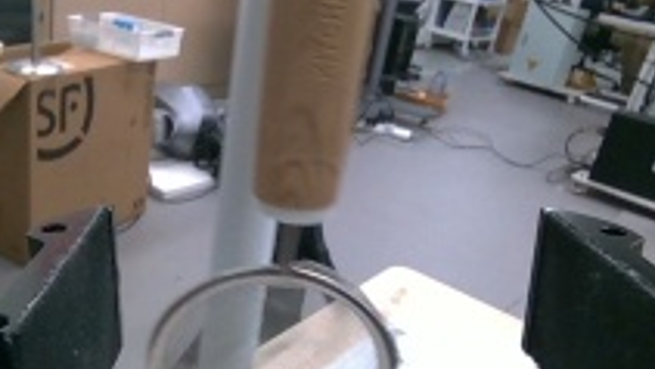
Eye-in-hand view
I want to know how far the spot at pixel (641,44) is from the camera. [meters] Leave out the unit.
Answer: 5.59
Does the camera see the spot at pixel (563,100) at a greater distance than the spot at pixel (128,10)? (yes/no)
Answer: yes
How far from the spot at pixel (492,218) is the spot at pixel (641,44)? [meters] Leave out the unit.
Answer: 3.50
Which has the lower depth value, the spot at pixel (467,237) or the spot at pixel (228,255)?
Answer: spot at pixel (228,255)
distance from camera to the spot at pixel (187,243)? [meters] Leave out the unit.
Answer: 2.07
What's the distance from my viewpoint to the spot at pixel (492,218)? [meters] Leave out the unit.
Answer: 2.83
